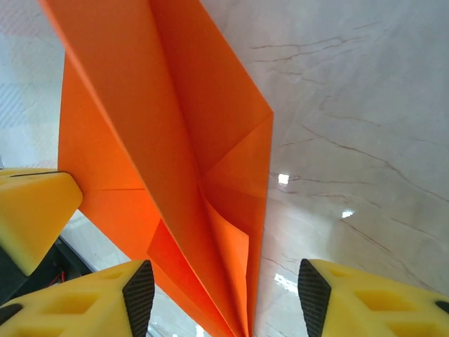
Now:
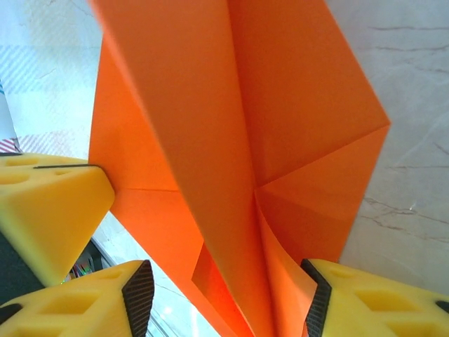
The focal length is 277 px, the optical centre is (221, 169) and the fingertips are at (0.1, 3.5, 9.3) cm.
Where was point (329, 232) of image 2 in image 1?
[252, 205]
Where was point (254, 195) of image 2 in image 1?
[198, 184]
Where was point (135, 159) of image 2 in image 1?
[99, 164]
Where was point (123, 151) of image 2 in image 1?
[90, 158]
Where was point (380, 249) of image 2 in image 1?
[287, 211]
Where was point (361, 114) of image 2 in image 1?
[255, 108]
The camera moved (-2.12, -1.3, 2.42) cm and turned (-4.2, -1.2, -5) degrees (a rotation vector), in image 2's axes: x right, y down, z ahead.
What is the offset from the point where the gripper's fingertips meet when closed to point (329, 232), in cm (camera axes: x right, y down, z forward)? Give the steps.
In image 1: (252, 205)
Lens distortion: small
Corrected for the turn = (252, 205) rotated by (4.2, 1.2, 5) degrees = (255, 187)
Shift in x = 255 - 329 = -74 px
Pixels from centre = 255 - 221 = 34 px
Depth = (focal length * move right - pixels from centre * move ahead) / shift = (277 * (-2.12) - 34 * 2.42) / (-74) = (-587.24 - 82.28) / (-74) = -669.52 / (-74) = 9.0 cm
Right of the camera = (x - centre x) * depth / focal length = (329 - 221) * 9.0 / 277 = 3.5 cm
Down from the camera = (y - centre y) * depth / focal length = (232 - 169) * 9.0 / 277 = 2.0 cm
From the fingertips = (right, down, depth) - fingertips = (3.5, 2.0, 9.0) - (0.1, 3.5, 9.3) = (3.4, -1.5, -0.3) cm
Between the fingers? maybe
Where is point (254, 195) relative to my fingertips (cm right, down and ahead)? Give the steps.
In image 1: (198, 184)
Lens distortion: small
Corrected for the turn = (198, 184) rotated by (4.2, 1.2, 5) degrees = (204, 162)
Shift in x = 204 - 254 = -50 px
Pixels from centre = 204 - 221 = -17 px
Depth = (focal length * move right - pixels from centre * move ahead) / shift = (277 * (-2.12) - (-17) * 2.42) / (-50) = (-587.24 - (-41.14)) / (-50) = -546.1 / (-50) = 10.9 cm
Right of the camera = (x - centre x) * depth / focal length = (254 - 221) * 10.9 / 277 = 1.3 cm
Down from the camera = (y - centre y) * depth / focal length = (195 - 169) * 10.9 / 277 = 1.0 cm
From the fingertips = (right, down, depth) - fingertips = (1.3, 1.0, 10.9) - (0.1, 3.5, 9.3) = (1.2, -2.5, 1.6) cm
Between the fingers? no
